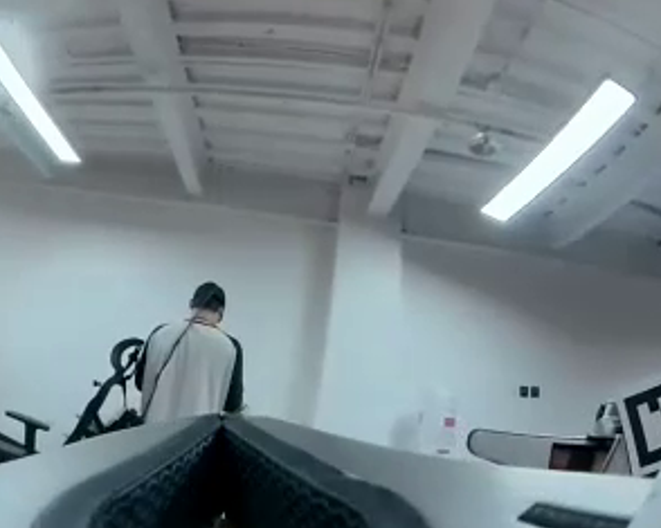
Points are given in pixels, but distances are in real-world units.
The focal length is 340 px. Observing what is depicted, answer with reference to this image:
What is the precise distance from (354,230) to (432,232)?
725mm

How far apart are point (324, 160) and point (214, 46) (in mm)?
1267

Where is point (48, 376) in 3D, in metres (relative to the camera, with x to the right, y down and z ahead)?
(-2.144, 0.969, 2.016)

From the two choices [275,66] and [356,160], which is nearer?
[275,66]

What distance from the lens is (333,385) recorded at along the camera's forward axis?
2.384 m

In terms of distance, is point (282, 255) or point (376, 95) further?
point (282, 255)

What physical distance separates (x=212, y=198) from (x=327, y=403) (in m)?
1.870

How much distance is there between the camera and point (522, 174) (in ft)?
6.108

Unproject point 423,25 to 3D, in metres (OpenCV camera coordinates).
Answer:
(0.545, -1.189, 1.564)

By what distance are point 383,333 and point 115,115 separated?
271.0 cm

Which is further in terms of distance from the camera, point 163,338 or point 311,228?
point 311,228

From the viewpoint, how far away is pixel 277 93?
5.345 feet

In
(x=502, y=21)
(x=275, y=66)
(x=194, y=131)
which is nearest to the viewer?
(x=502, y=21)

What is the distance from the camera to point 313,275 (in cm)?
274.4

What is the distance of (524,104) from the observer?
81.19 inches

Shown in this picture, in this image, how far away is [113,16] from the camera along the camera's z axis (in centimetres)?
141.2

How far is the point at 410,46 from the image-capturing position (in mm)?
1751

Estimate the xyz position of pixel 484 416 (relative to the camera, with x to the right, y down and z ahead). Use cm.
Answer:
(124.1, 117.8, 262.5)

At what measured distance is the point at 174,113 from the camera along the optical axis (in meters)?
1.851

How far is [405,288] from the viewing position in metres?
2.833

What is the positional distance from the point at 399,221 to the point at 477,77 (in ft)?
4.187

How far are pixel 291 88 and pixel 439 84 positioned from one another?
3.053ft

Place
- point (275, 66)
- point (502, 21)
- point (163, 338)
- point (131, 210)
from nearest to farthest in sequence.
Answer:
point (163, 338), point (502, 21), point (275, 66), point (131, 210)
